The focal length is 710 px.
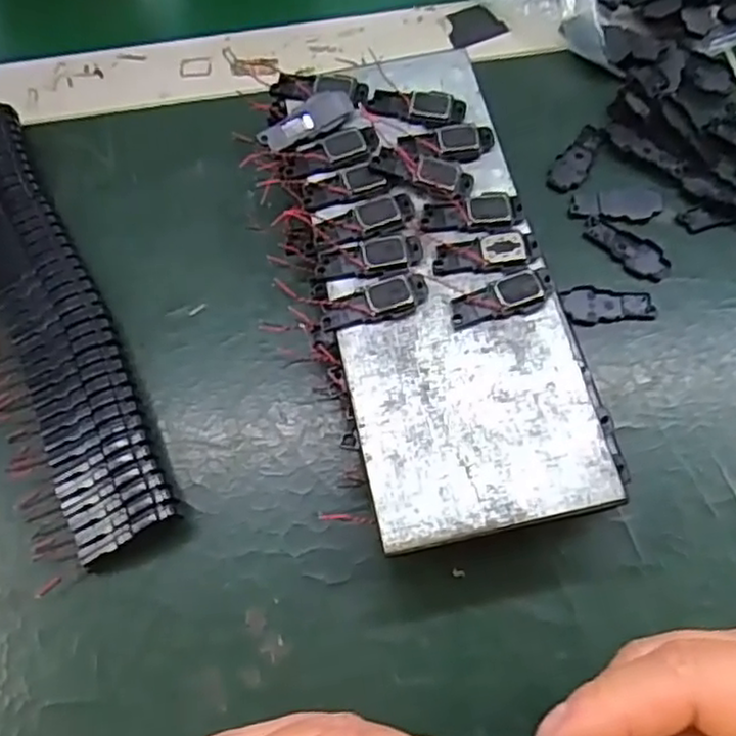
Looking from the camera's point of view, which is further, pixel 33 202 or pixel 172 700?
pixel 33 202

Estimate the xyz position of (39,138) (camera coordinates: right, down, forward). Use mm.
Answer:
(-159, -111, 346)

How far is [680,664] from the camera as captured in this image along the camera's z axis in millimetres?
169

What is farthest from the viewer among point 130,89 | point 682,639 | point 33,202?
point 130,89

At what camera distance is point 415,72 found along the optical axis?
30.1 centimetres

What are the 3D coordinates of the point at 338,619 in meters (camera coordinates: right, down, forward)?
(-0.010, 0.090, 0.255)

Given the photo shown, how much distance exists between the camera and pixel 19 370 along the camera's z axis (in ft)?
0.936

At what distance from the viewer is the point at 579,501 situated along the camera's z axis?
0.228 meters

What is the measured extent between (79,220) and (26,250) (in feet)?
0.102

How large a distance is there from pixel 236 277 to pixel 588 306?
15.0 cm

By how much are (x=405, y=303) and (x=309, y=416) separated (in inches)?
2.53

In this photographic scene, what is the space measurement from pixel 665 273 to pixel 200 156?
0.705 ft

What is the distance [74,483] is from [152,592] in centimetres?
5.0

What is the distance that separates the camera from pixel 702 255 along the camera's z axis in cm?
30.5

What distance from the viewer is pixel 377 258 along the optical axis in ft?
0.854

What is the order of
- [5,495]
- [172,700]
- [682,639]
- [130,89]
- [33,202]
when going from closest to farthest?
[682,639], [172,700], [5,495], [33,202], [130,89]

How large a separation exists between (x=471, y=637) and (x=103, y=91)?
302 mm

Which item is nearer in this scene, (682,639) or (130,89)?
(682,639)

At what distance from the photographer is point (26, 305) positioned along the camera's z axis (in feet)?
0.965

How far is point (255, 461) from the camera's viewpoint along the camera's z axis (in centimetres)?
27.7

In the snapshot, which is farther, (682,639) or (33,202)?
(33,202)

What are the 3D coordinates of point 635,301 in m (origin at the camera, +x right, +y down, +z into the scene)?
(0.111, -0.028, 0.297)

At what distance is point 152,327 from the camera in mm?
300
